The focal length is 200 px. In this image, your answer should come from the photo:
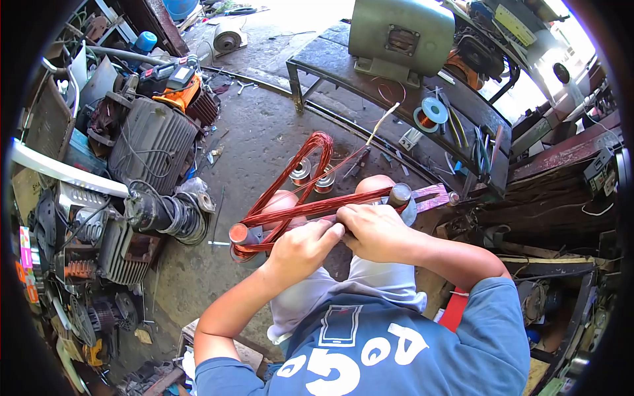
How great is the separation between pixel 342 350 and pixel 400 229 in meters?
0.23

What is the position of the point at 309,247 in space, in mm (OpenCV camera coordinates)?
(-17, 67, 286)

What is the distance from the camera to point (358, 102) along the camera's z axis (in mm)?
1005

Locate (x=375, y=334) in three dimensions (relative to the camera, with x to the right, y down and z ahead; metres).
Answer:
(0.098, 0.243, 0.300)

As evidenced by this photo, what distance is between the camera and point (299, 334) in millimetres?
367

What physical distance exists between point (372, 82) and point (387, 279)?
62.5 centimetres

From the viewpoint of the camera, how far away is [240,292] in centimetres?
30.8

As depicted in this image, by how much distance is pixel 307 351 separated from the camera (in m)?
0.30

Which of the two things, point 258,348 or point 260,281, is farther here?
point 258,348

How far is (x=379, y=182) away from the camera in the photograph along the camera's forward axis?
17.99 inches

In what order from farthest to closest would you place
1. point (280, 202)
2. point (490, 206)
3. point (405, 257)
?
point (490, 206)
point (280, 202)
point (405, 257)

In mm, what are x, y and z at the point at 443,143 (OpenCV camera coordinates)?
(432, -200, 603)

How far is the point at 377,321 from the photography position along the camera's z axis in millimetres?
320

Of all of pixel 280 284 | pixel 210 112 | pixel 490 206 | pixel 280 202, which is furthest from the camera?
pixel 210 112

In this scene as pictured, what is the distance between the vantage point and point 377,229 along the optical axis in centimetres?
28.8

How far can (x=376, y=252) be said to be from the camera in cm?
28.2

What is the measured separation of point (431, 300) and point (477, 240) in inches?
17.89

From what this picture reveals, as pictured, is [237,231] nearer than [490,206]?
Yes

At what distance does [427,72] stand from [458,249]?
1.931ft

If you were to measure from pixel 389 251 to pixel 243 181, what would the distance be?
82.9 cm

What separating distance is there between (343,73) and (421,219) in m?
0.74

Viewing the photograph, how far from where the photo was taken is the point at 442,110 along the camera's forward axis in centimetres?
52.5

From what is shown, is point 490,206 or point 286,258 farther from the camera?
point 490,206
